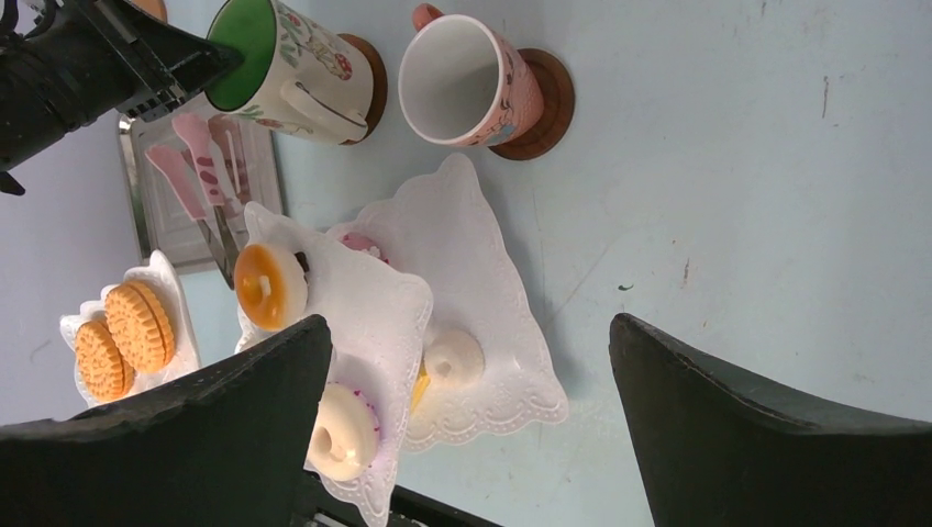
The side of the image the brown coaster @ (539,139) must move toward to reach the green-inside mug @ (299,87) is the left.
Compared with the pink mug @ (470,98), the green-inside mug @ (299,87) sits to the left in the photo.
